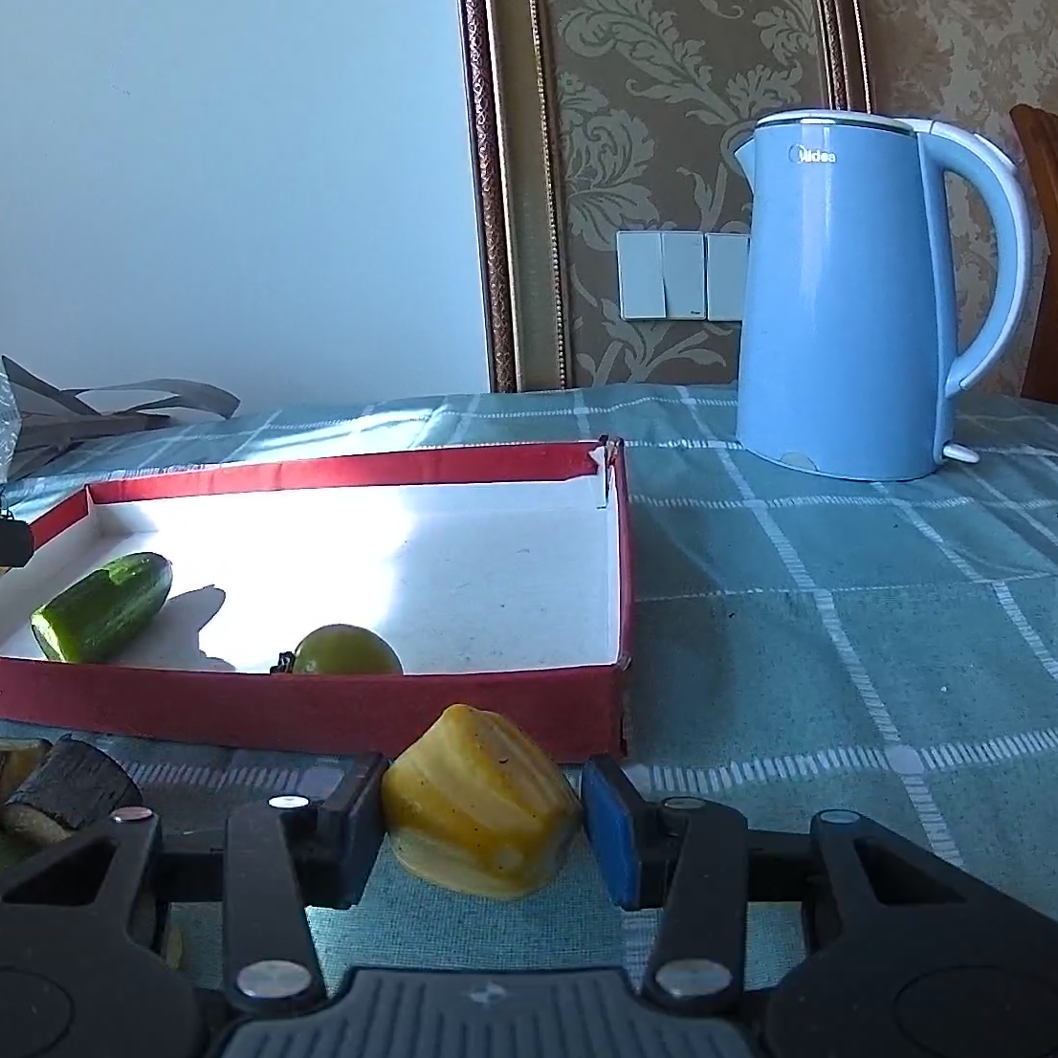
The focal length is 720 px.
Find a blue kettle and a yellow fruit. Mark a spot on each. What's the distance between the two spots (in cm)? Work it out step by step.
Blue kettle: at (850, 385), depth ≈ 38.0 cm
Yellow fruit: at (478, 804), depth ≈ 12.2 cm
Offset across the image ≈ 27.6 cm
Depth offset = 38.0 - 12.2 = 25.8 cm
Total distance = √(offset across the image² + depth offset²) = √(27.6² + 25.8²) = 37.8 cm
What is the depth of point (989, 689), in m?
0.212
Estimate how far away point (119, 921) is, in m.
0.061
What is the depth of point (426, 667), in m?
0.256
